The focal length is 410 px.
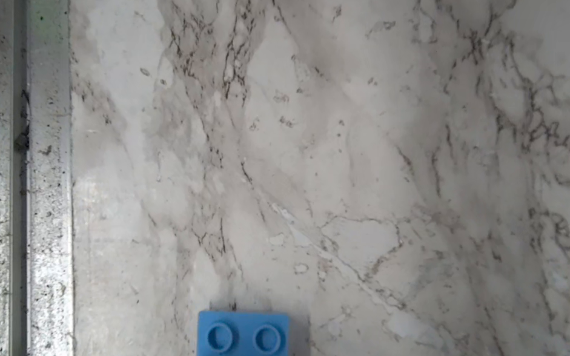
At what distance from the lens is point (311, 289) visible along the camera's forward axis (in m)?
0.166

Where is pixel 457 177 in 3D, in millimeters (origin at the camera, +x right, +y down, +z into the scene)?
(70, 1, 185)

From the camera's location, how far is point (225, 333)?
0.134 meters

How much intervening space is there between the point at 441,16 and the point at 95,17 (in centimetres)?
15.8

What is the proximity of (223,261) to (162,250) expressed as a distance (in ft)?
0.086

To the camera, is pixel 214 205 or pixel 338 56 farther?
pixel 338 56

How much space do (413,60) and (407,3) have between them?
0.026m

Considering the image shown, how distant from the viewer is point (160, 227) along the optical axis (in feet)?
0.545

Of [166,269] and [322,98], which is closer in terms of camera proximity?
[166,269]

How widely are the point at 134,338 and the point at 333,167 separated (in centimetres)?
10.6

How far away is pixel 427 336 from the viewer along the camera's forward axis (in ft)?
0.548

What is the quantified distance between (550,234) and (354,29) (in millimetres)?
115

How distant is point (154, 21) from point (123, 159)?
0.206ft

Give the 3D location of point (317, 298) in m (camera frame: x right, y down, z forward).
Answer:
(0.012, 0.046, 0.166)

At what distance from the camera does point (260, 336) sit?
0.448ft

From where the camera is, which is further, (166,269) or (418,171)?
(418,171)

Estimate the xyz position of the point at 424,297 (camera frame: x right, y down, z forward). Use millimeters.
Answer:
(55, 46, 171)

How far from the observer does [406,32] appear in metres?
0.199

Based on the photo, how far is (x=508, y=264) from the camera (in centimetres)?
17.8

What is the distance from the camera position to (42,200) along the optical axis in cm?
18.0

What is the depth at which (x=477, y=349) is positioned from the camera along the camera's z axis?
0.551 ft
